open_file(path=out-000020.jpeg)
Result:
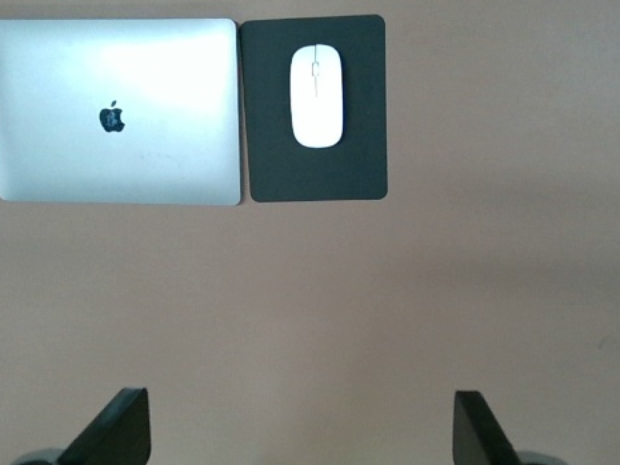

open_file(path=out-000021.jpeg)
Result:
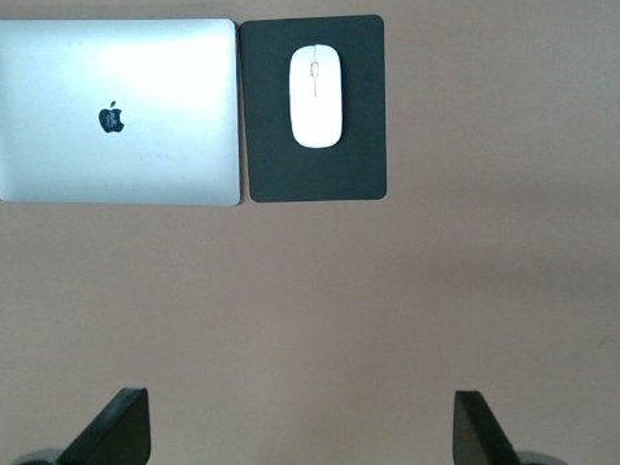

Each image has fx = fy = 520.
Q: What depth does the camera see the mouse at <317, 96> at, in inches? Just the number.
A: 23.1
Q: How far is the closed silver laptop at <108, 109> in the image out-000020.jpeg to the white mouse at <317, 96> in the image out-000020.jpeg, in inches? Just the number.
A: 9.7
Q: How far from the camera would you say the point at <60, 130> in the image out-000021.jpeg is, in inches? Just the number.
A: 24.7
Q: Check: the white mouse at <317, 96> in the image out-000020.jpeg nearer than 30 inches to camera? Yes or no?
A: Yes
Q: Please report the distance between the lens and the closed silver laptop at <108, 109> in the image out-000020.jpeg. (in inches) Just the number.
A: 24.2
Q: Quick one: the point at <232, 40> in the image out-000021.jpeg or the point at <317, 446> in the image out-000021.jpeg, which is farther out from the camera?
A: point at <317, 446> in the image out-000021.jpeg
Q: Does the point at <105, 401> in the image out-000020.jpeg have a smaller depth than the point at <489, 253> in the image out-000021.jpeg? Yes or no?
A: No
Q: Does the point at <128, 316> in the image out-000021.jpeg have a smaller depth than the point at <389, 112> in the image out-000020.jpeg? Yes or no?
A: No
